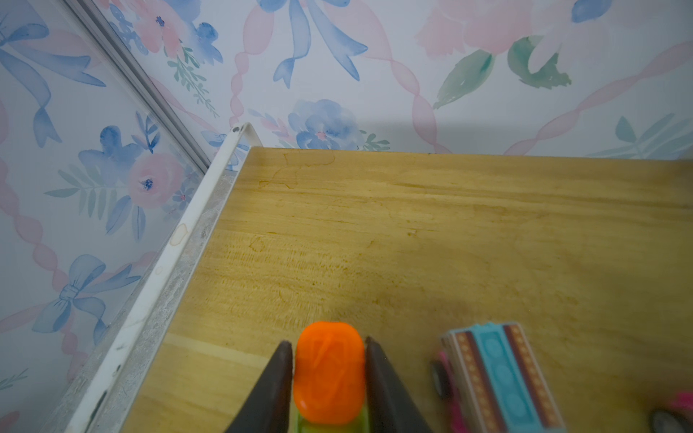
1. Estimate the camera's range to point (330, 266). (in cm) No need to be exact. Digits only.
14
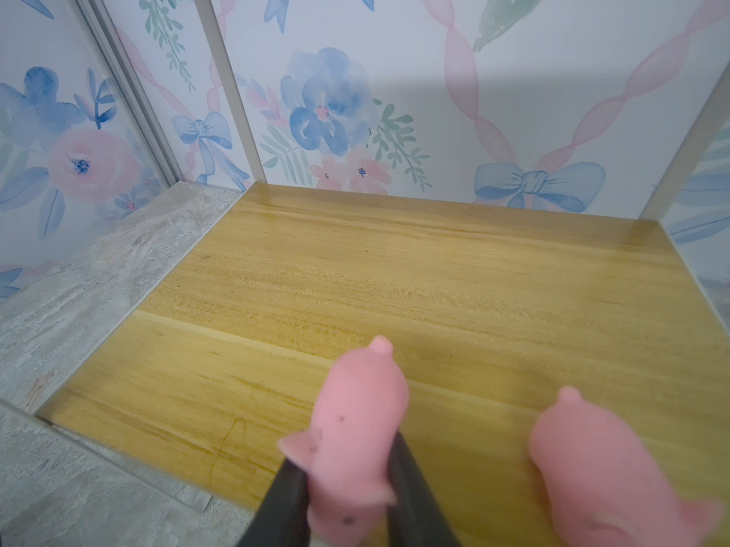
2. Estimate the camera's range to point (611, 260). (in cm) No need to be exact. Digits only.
18
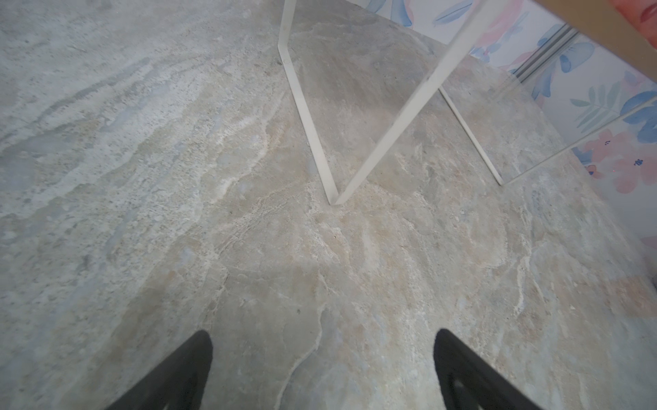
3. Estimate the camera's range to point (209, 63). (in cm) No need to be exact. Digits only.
22
